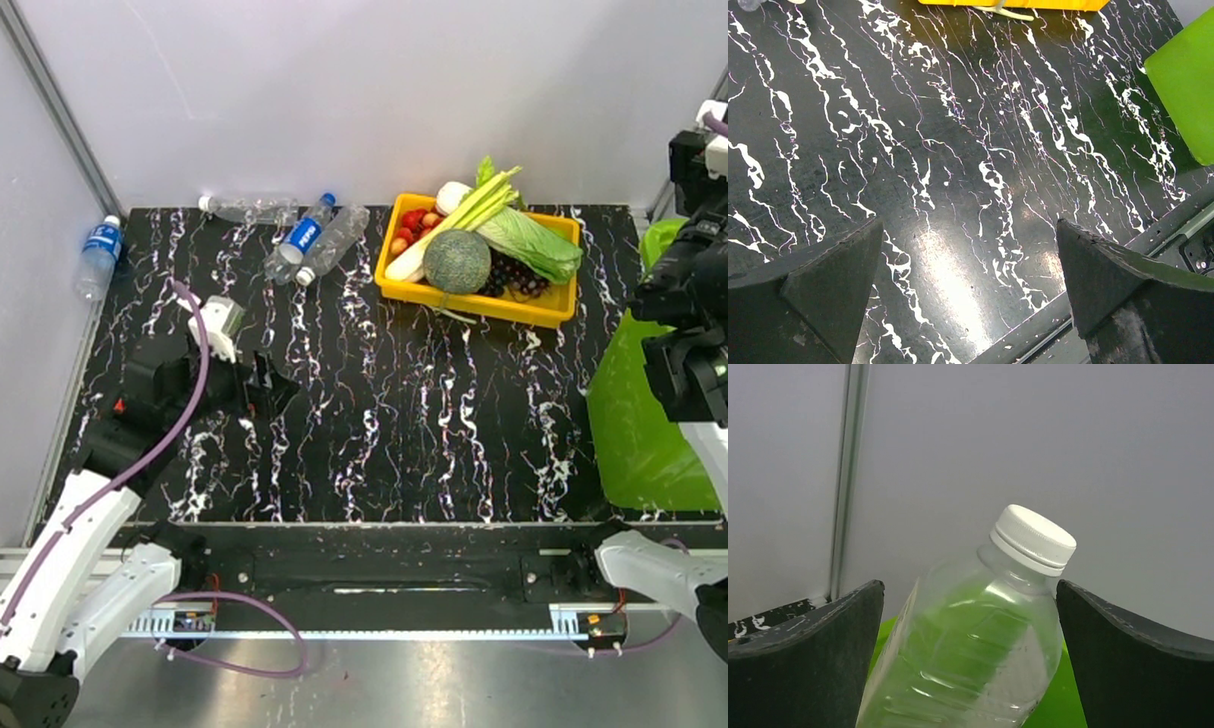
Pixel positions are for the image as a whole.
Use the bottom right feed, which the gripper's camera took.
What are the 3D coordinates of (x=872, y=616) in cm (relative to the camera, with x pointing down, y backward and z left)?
(3.0, -13.1, 4.5)

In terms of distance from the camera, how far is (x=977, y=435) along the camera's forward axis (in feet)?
1.40

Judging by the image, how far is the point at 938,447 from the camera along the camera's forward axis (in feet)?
1.57

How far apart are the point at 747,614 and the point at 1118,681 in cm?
83.4

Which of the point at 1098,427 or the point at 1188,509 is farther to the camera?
the point at 1098,427

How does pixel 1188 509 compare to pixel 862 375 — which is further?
pixel 862 375

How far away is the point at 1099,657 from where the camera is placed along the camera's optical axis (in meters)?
0.10

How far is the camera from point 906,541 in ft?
1.92

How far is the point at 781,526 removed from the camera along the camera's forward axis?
62.4 cm

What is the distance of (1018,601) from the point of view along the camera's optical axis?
0.14 m

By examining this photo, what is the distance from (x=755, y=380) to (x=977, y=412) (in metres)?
0.35

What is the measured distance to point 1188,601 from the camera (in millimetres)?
303

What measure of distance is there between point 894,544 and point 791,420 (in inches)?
11.31

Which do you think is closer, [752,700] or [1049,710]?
[752,700]

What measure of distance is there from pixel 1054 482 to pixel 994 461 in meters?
0.10

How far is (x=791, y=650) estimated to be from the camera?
0.07 metres

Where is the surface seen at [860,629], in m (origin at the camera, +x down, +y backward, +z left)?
(0.032, -0.117, 0.045)
